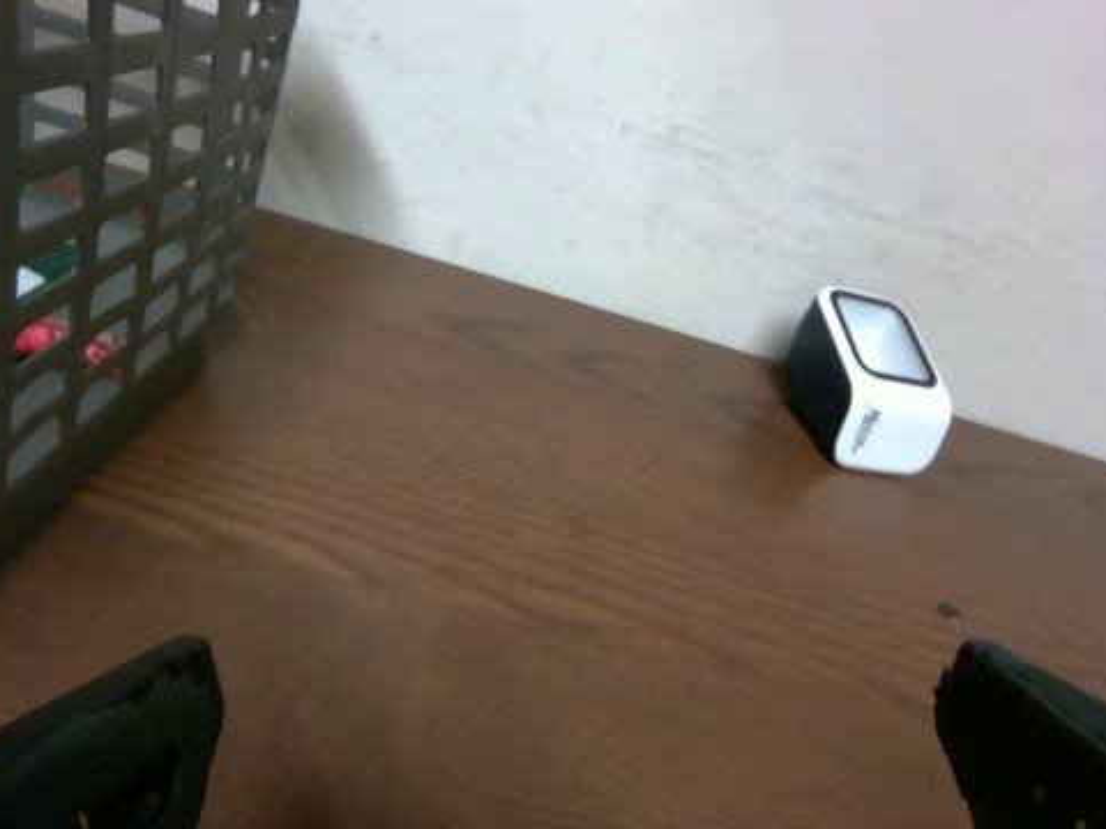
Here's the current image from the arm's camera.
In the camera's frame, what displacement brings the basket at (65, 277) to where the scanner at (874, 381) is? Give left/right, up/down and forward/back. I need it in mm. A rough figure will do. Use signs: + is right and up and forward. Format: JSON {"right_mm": 358, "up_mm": -19, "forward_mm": 274}
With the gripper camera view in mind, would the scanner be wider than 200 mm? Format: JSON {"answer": false}
